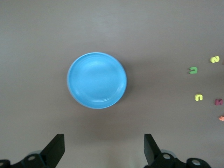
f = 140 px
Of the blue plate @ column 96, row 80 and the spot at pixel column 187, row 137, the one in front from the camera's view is the blue plate @ column 96, row 80.
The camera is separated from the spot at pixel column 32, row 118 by twenty inches.
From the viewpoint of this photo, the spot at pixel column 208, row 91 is twenty inches away.
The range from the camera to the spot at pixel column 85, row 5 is sixteen inches.
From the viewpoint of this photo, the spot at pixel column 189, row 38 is seventeen inches away.
